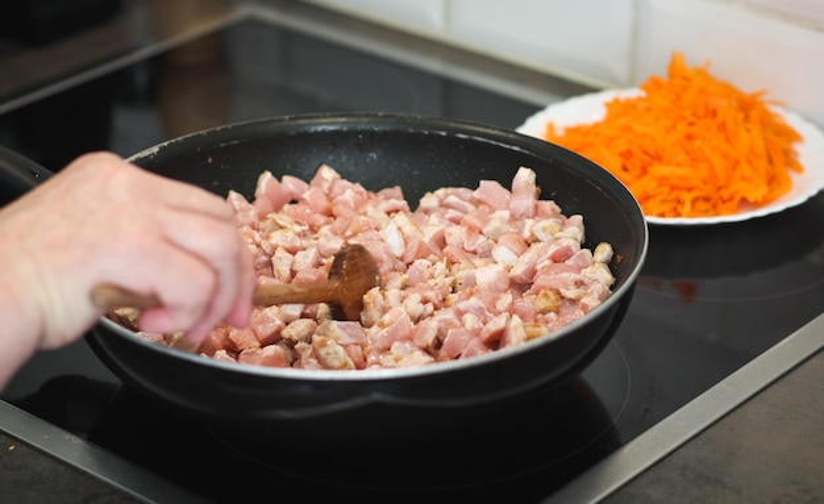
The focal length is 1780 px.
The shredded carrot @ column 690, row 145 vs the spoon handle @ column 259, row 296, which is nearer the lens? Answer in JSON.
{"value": "spoon handle"}
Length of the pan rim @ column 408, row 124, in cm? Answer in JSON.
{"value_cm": 30.5}
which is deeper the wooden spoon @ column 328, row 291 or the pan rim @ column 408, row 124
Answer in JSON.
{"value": "pan rim"}
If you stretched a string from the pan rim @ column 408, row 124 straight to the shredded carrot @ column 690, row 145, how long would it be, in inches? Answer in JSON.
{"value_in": 6.7}
